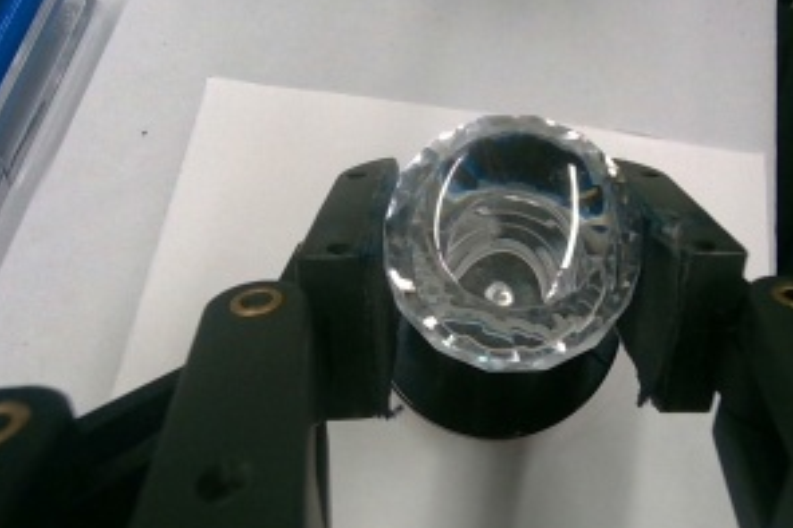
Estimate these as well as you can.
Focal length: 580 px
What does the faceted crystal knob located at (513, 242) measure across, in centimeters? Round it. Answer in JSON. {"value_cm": 4}
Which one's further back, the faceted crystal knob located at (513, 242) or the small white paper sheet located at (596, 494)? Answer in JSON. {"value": "small white paper sheet"}
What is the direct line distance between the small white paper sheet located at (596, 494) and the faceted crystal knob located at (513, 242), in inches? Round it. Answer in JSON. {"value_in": 3}
